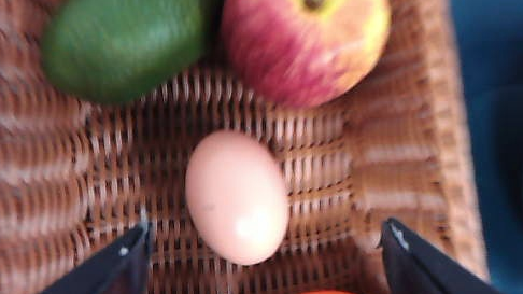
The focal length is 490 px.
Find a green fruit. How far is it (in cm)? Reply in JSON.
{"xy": [124, 25], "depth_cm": 19.1}
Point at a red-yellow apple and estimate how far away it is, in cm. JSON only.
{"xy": [306, 15], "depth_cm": 18.7}
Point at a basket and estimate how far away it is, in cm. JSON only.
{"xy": [11, 172], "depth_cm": 19.3}
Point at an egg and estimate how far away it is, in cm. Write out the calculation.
Position in the image: (237, 195)
Edges: (216, 132), (257, 263)
Apparent size = sqrt((257 - 216)**2 + (263 - 132)**2) = 137 px
True size ~ 5.9 cm
Depth = focal length * true size / apparent size = 490 * 5.9 / 137 = 21.1 cm
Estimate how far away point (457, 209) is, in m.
0.20
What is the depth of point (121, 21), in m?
0.19
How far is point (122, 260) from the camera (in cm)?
10.4
